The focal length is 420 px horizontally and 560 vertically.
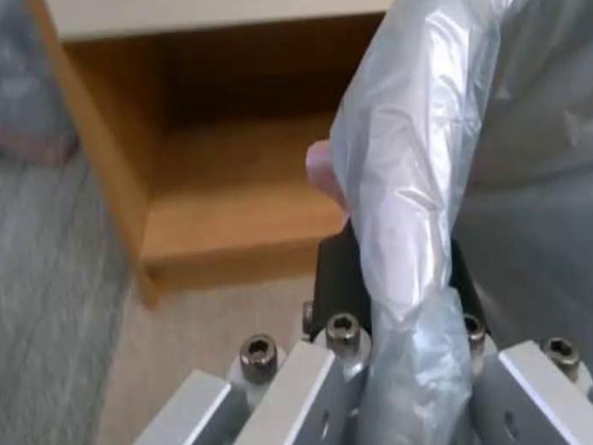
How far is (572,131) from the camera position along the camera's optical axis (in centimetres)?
14.7

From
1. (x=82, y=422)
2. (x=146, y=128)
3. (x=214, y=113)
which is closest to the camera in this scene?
(x=82, y=422)

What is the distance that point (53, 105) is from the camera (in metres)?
0.698

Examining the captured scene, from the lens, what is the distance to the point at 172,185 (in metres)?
0.573

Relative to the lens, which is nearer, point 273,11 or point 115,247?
point 273,11

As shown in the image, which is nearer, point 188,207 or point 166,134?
point 188,207

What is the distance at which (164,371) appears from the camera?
50.3cm

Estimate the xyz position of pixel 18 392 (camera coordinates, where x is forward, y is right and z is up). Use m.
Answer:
(0.508, -0.310, -0.143)

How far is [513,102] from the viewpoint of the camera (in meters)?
0.148

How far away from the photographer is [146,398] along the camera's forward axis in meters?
0.487

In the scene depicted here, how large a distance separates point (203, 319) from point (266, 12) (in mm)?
296

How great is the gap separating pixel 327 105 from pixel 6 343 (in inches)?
18.78

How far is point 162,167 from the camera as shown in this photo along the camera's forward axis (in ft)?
1.949

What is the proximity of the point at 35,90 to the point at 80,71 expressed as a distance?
343mm

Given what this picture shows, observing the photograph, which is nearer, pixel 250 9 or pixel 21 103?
pixel 250 9

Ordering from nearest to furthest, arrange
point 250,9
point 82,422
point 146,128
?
point 250,9
point 82,422
point 146,128

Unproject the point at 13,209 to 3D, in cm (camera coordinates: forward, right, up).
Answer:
(67.4, -41.9, 1.5)

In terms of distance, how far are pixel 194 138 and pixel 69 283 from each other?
0.217m

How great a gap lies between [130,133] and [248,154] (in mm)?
156

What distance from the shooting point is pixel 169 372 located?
0.502m

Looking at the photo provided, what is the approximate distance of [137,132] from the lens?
0.530 metres

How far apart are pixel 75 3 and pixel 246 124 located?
30.9cm

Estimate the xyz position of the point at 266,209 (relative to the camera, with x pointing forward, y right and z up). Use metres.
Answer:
(0.538, -0.036, 0.012)
